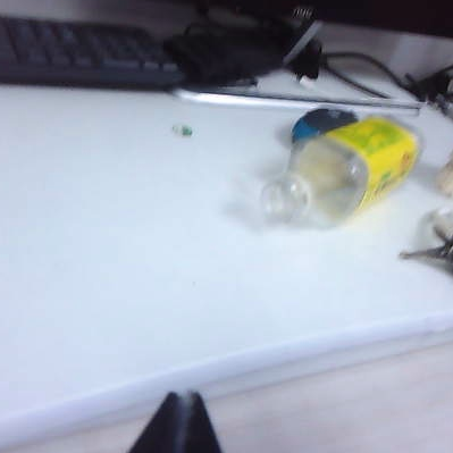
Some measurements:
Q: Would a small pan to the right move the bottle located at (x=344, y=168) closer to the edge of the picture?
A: no
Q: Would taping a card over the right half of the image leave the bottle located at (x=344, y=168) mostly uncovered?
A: no
